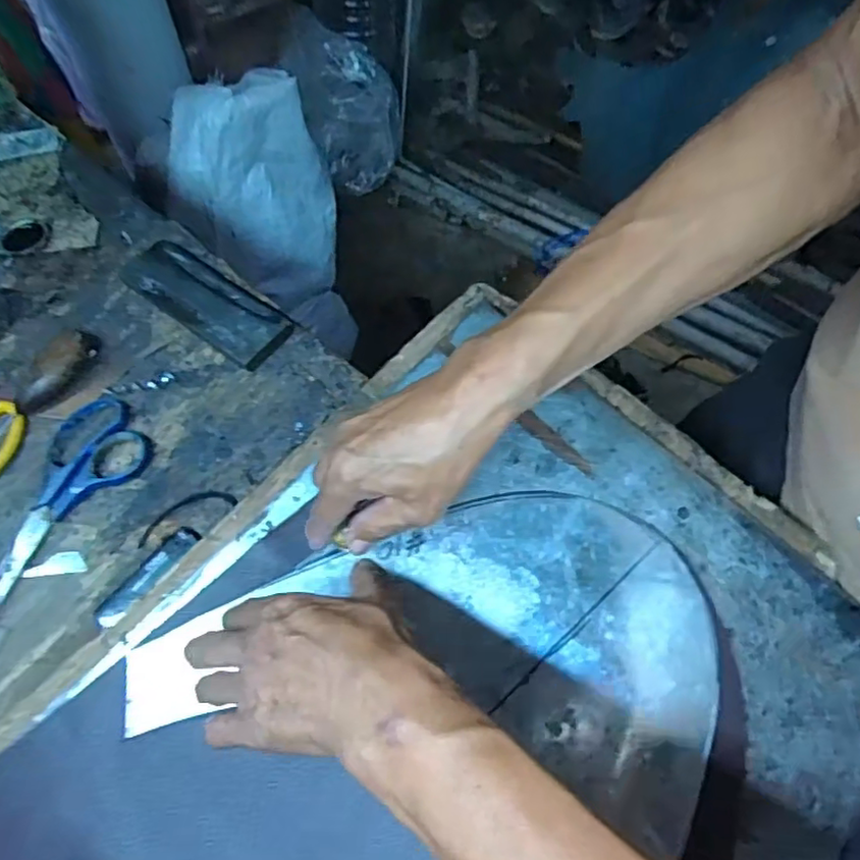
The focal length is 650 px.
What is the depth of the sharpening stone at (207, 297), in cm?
53.1
